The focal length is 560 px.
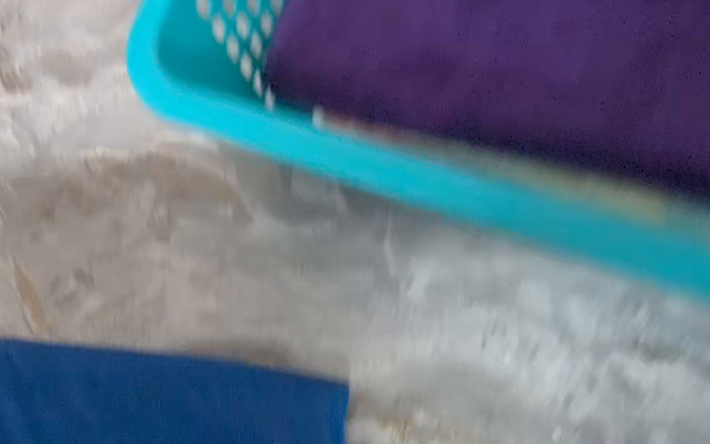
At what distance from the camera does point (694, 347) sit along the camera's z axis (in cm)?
27.0

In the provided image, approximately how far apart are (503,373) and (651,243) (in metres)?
0.110

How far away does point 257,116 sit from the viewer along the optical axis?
0.202 metres

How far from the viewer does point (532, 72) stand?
26.0 centimetres

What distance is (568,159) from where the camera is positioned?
24.8cm

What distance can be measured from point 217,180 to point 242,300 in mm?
67

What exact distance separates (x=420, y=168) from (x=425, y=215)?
0.108 meters

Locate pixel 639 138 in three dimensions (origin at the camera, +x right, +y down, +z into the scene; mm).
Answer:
(90, -23, 242)

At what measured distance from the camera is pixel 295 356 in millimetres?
279

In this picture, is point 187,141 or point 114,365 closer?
point 114,365

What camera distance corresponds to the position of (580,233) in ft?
0.591

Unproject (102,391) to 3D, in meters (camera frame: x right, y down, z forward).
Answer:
(-0.134, 0.085, 0.272)

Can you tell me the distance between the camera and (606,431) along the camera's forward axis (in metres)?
0.261

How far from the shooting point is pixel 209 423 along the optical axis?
262mm

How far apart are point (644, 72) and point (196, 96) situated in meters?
0.159

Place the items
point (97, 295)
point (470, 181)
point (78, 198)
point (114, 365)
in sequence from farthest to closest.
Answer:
point (78, 198) > point (97, 295) > point (114, 365) > point (470, 181)

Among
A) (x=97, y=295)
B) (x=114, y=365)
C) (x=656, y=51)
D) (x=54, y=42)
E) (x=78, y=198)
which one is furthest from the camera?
(x=54, y=42)

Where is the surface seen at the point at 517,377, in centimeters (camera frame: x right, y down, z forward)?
(6.5, 6.4, 27.0)

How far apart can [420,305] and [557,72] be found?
0.100 metres

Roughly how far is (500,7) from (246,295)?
157 mm

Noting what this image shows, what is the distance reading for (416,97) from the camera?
26.1 cm

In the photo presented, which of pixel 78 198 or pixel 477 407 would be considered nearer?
pixel 477 407

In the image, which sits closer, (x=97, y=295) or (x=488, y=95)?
(x=488, y=95)
